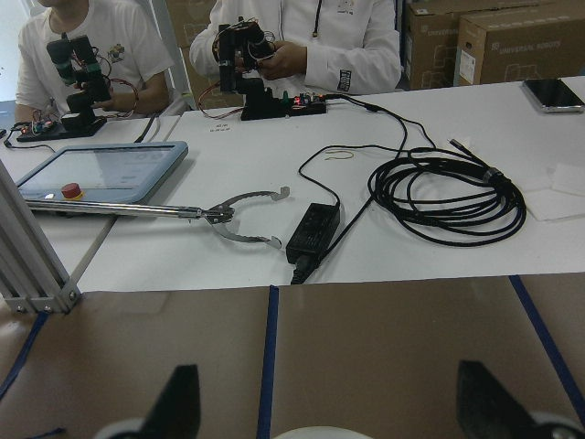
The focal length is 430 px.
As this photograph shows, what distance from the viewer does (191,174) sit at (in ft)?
2.648

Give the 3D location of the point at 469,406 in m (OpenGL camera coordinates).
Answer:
(0.056, -0.060, -0.135)

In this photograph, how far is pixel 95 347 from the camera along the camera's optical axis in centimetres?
40.6

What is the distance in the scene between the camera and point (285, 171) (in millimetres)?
777

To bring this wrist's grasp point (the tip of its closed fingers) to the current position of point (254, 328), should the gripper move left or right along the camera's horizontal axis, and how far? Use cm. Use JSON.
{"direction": "left", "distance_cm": 4.9}

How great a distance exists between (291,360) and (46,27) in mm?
1366

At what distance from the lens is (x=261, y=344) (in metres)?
0.387

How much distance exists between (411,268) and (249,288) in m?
0.224

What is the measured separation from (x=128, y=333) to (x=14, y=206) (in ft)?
0.508

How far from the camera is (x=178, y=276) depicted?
583mm

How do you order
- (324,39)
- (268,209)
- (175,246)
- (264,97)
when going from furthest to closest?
(324,39)
(264,97)
(268,209)
(175,246)

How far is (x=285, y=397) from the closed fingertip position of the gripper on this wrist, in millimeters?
204

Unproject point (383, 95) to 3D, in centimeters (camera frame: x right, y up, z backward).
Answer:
(21.0, 29.2, -100.2)

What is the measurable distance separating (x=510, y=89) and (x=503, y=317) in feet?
2.433

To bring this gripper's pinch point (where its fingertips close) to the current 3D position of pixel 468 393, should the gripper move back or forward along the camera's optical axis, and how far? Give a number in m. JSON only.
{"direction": "back", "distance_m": 0.024}

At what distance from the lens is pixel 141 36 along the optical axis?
4.322ft

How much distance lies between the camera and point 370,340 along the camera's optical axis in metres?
0.378

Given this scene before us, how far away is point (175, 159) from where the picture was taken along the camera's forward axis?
31.42 inches

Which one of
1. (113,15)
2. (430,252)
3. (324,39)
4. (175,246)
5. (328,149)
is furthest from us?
(113,15)

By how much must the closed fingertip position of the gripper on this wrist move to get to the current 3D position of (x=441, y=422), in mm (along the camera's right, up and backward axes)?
(97, -93, -154)

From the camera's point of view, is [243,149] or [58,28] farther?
[58,28]

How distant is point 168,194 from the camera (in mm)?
758

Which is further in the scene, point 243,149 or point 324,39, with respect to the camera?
point 324,39

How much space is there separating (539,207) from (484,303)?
0.293m

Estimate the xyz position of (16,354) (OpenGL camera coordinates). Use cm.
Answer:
(-26.8, -13.0, -40.9)

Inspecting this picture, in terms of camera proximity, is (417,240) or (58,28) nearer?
(417,240)

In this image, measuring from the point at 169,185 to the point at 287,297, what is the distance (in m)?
0.444
